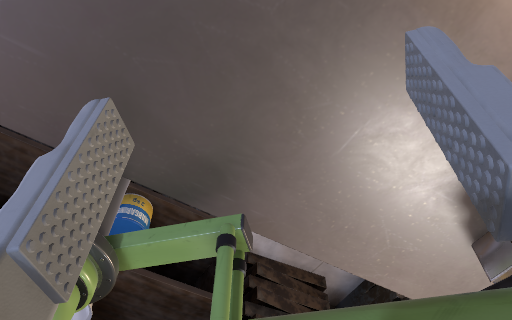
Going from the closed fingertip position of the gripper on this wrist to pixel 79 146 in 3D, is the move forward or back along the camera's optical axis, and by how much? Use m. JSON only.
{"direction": "back", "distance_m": 0.023}

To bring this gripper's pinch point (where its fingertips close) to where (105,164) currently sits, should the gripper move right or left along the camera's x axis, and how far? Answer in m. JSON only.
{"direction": "left", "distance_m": 0.049}

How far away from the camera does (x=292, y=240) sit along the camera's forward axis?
0.587m

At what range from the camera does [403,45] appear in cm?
40.7

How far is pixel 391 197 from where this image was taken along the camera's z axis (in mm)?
533

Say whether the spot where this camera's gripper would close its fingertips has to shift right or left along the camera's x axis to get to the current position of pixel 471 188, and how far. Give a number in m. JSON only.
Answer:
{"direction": "right", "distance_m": 0.051}

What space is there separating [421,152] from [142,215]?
125.3 centimetres

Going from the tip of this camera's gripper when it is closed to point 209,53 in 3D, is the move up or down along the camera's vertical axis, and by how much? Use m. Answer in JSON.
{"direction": "up", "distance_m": 0.085}

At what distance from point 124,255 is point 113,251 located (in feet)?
0.065

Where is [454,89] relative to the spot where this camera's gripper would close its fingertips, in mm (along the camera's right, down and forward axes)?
(48, 7, -46)

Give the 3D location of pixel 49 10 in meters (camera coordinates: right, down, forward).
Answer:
(-0.199, -0.144, 0.390)

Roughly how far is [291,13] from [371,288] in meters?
1.939

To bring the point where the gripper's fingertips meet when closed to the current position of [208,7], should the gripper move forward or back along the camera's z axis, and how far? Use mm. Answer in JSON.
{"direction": "forward", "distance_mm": 242}

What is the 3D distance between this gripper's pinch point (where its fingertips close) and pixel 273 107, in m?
0.311

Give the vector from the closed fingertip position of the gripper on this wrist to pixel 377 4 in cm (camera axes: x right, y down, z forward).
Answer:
(11.5, -12.3, 23.9)

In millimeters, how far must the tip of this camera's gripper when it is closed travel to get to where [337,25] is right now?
285

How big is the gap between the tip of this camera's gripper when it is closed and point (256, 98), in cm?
30.5

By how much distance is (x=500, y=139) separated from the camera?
0.081 meters

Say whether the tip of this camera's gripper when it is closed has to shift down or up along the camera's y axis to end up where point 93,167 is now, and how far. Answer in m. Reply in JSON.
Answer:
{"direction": "down", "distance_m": 0.026}

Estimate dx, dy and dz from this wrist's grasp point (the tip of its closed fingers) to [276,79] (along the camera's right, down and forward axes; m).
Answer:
(0.022, -0.062, 0.287)
